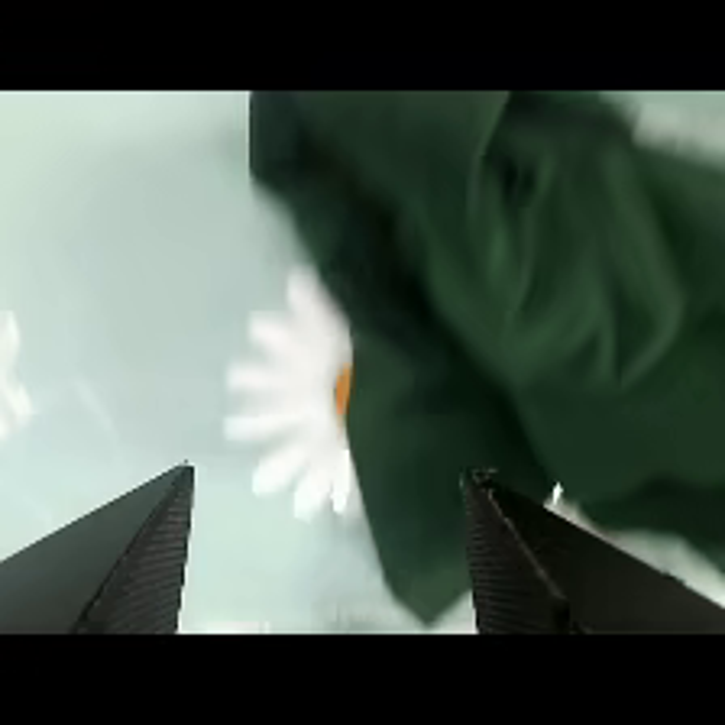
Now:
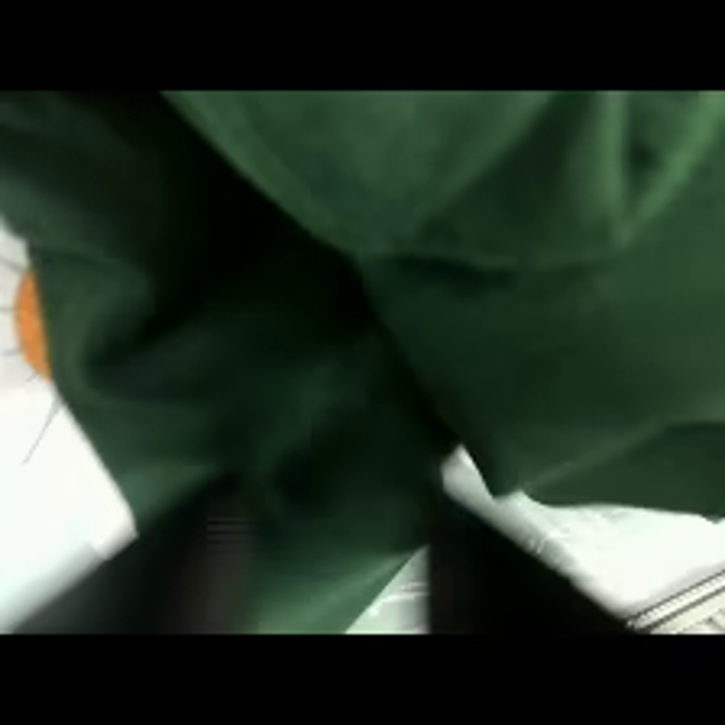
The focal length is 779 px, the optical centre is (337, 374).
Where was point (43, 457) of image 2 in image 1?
[321, 462]
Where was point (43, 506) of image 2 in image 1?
[313, 490]
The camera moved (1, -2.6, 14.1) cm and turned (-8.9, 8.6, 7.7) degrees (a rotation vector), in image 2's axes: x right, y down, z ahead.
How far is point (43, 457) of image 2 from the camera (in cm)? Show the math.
In image 1: (321, 462)
Lens distortion: small
With the camera's turn undone = (321, 462) rotated by (8.9, -8.6, -7.7) degrees = (207, 350)
Shift in x = 207 - 43 = 164 px
Pixels from centre = 207 - 337 = -130 px
Depth = (focal length × move right - pixels from centre × move ahead) / shift = (779 × 1 - (-130) × 14.1) / 164 = (779 - (-1833)) / 164 = 2612 / 164 = 15.9 cm
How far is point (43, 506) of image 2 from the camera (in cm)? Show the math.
In image 1: (313, 490)
Lens distortion: small
With the camera's turn undone = (313, 490) rotated by (8.9, -8.6, -7.7) degrees = (203, 379)
Shift in x = 203 - 43 = 160 px
Pixels from centre = 203 - 337 = -134 px
Depth = (focal length × move right - pixels from centre × move ahead) / shift = (779 × 1 - (-134) × 14.1) / 160 = (779 - (-1889.4)) / 160 = 2668.4 / 160 = 16.7 cm
